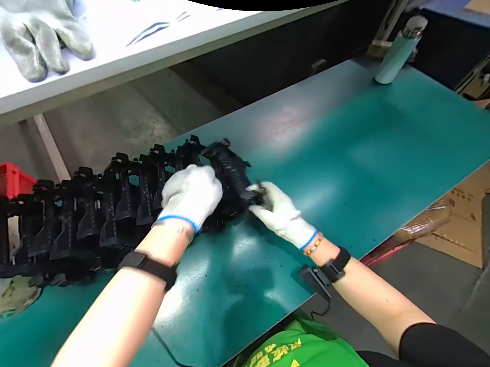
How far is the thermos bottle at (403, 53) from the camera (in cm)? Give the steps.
Edge pixels: (421, 15), (380, 84)
True size ≈ 26.4 cm
Apparent size = √((421 − 380)² + (84 − 15)²) = 80 px
Focal length ≈ 210 px
Depth = focal length × true size / apparent size = 210 × 26.4 / 80 = 69.3 cm
